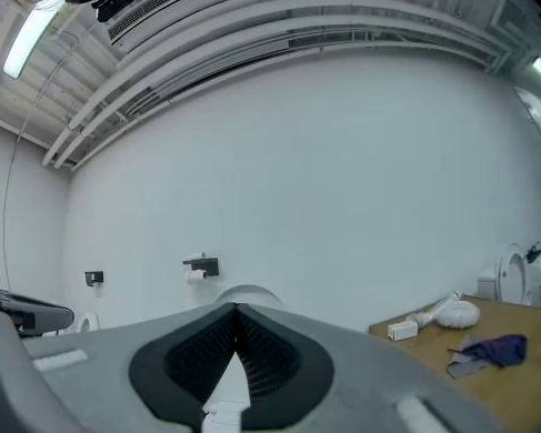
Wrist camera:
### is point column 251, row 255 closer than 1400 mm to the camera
Yes.

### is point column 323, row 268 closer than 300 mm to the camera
No.

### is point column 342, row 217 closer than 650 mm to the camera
No.

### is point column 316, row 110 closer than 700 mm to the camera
No.

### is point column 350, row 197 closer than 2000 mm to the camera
Yes.

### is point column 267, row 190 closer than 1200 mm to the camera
Yes.

